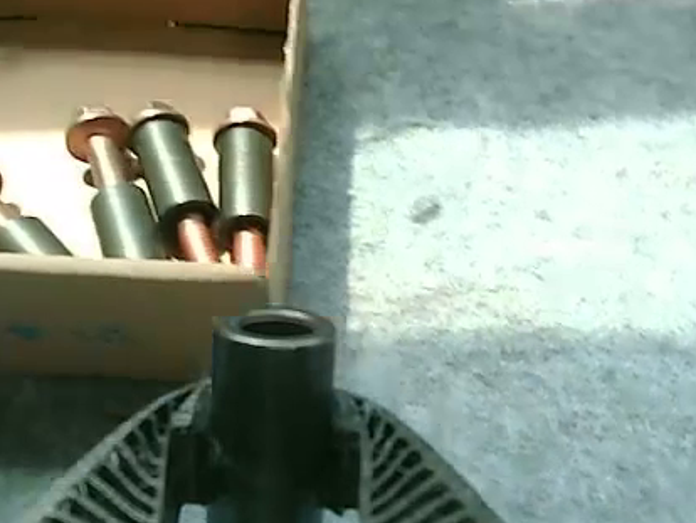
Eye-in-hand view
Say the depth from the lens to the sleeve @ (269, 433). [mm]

Depth: 106 millimetres.

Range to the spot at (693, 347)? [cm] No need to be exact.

I'd estimate 22 centimetres.

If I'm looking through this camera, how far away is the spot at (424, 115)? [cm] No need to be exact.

27 centimetres or so.

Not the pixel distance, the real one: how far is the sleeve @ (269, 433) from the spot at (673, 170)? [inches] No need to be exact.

Approximately 8 inches.

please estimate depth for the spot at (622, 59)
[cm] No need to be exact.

Roughly 29 centimetres.

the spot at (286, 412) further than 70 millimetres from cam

Yes.

